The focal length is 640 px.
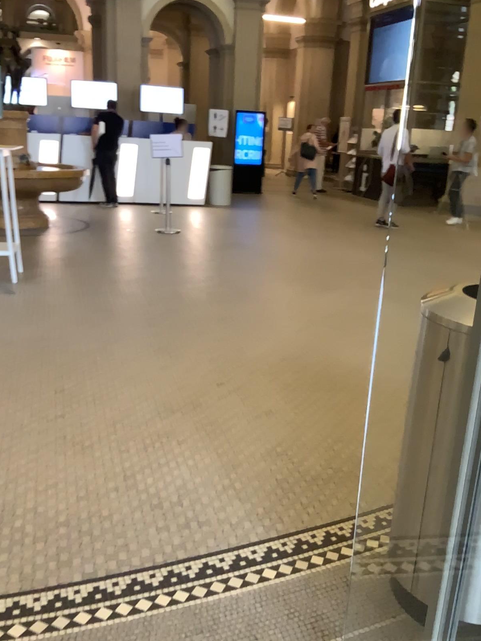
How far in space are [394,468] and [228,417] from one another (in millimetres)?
929

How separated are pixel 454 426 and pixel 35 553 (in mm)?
1514

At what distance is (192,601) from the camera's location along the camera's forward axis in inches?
80.8

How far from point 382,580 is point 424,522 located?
0.28 meters

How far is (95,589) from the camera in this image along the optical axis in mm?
2082

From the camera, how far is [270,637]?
6.26 feet

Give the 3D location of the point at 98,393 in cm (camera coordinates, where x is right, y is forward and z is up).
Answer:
(-79, 359, -41)

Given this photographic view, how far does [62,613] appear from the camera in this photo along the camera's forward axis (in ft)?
6.49

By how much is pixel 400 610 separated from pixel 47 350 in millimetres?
2860

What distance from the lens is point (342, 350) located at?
14.6 ft

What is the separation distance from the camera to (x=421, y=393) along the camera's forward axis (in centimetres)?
195

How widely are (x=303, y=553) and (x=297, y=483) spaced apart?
474 mm

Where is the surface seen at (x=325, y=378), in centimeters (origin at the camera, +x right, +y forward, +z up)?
(52, 396, -36)

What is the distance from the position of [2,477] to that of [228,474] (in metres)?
0.95

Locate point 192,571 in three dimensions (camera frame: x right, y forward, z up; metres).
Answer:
(-0.16, 2.18, -0.85)

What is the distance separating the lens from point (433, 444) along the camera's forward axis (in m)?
1.86

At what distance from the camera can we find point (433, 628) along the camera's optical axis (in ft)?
5.00

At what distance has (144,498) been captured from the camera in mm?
2601
